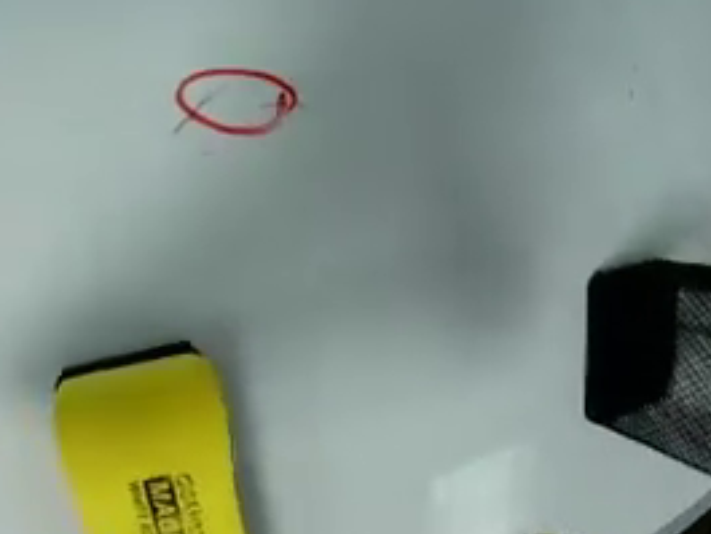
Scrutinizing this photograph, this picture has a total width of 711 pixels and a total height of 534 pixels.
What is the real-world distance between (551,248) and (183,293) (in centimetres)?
15.5

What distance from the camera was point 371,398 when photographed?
20.3cm

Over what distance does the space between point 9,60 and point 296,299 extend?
0.123 m

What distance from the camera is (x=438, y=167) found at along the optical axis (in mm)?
210

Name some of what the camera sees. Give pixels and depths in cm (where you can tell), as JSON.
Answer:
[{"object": "eraser", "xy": [159, 508], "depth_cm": 14.7}, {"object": "cup", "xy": [701, 368]}]

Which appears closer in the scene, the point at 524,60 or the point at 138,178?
the point at 138,178

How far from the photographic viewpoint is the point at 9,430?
5.89 inches

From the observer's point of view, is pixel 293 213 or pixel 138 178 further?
pixel 293 213

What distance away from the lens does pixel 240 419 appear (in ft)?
0.599

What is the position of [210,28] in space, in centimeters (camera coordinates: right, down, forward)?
(-4.4, -8.0, 17.1)

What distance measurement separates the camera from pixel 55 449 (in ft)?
0.512

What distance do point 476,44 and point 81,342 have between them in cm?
18.6

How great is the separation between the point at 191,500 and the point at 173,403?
0.031 meters

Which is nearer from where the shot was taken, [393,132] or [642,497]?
[393,132]

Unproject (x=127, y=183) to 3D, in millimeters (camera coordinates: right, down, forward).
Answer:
(-69, -27, 163)

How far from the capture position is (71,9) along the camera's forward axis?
152 mm

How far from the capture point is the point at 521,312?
231mm

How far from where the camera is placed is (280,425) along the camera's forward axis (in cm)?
18.9
